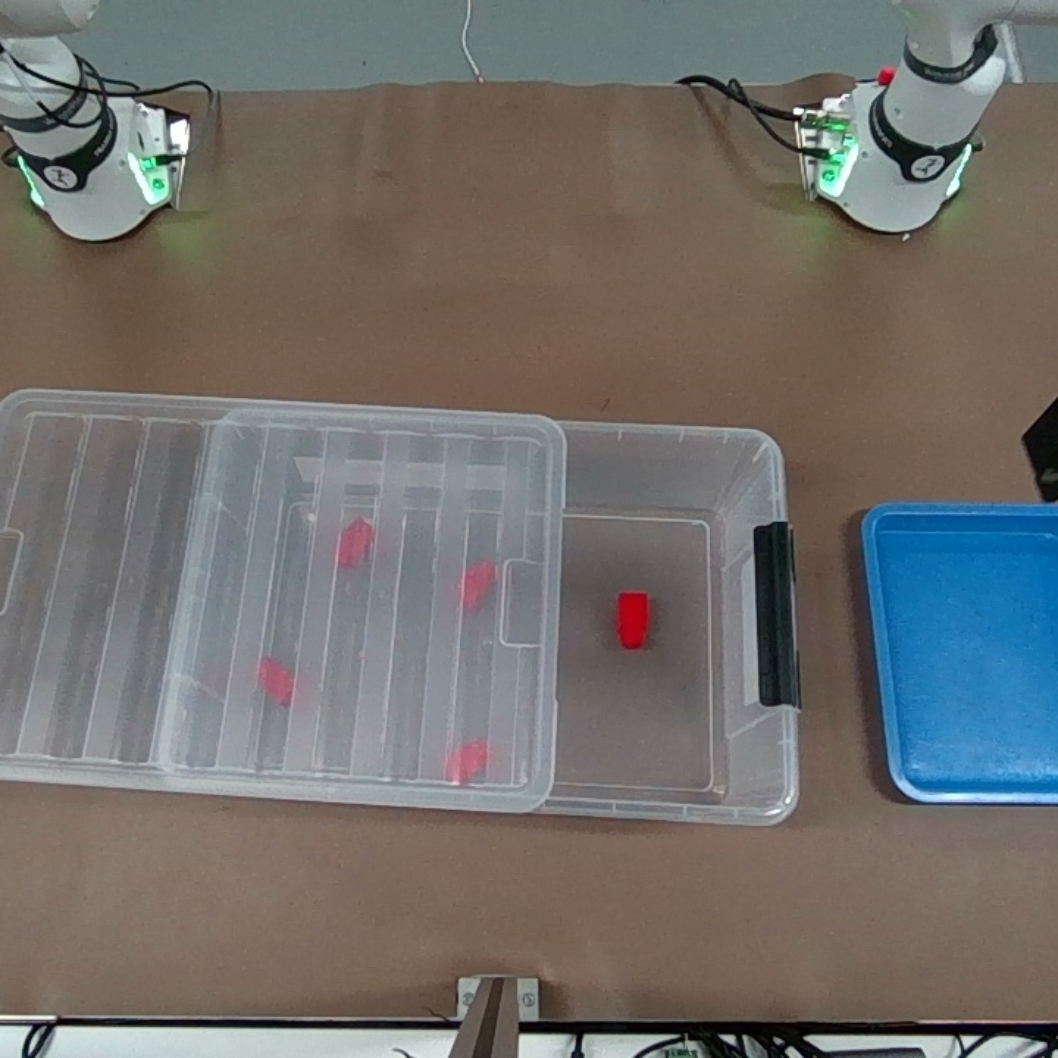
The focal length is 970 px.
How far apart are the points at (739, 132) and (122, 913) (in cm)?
124.8
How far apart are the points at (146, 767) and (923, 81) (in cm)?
108.8
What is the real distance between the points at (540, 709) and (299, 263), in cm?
72.1
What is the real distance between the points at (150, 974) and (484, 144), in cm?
109.9
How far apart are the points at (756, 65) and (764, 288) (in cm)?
151.0
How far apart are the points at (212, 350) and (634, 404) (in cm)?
54.3
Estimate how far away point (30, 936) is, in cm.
99.9
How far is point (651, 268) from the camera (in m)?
1.276
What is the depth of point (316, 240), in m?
1.304
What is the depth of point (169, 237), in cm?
130.7
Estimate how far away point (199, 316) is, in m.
1.261
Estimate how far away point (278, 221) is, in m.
1.314
